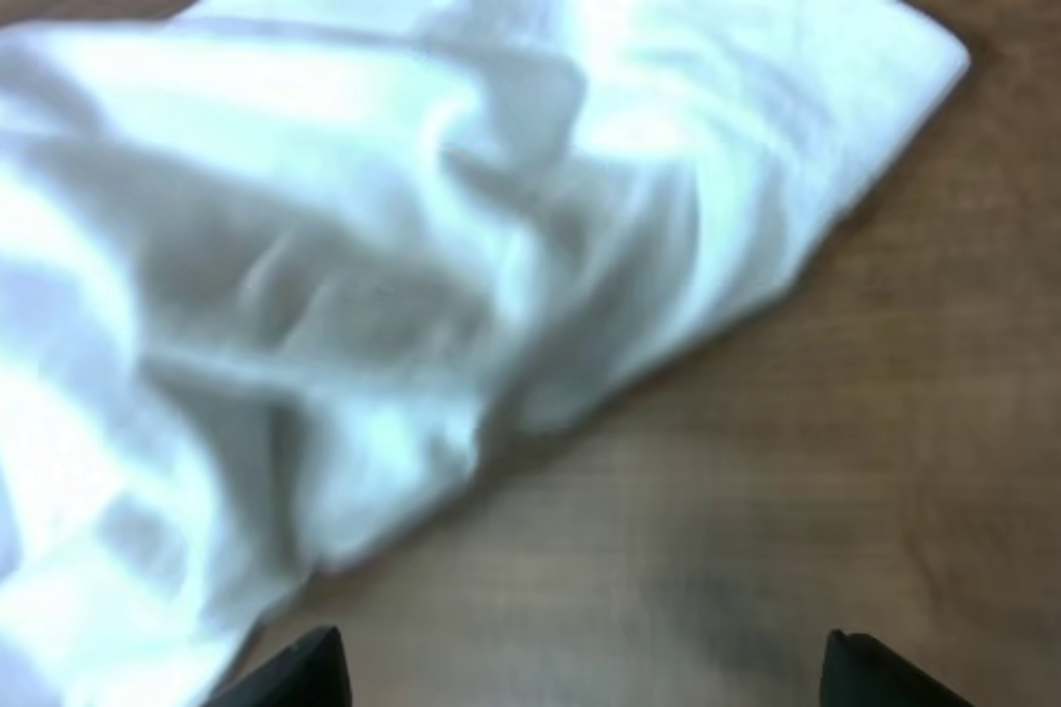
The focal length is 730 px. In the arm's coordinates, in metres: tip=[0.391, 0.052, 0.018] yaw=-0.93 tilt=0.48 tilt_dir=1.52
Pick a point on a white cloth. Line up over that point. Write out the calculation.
White cloth: at (313, 235)
Where the gripper would land: (670, 582)
Gap right in the picture ≈ -0.076 m
Gap up in the picture ≈ 0.060 m
Picture right, in the arm's axes = (cos(yaw), sin(yaw)) = (cos(-0.93), sin(-0.93)) = (0.598, -0.802)
Picture up, in the arm's axes = (-sin(yaw), cos(yaw)) = (0.802, 0.598)
Move = gap right × picture right + gap up × picture up = -0.076 × (0.598, -0.802) + 0.060 × (0.802, 0.598) = (0.003, 0.097) m
Target = tip + move = (0.391, 0.052) + (0.003, 0.097) = (0.394, 0.149) m
Distance to move = √(0.003² + 0.097²) = 0.097 m
Lined up to begin with (within 0.02 m)? 0.097 ≥ 0.02, so no
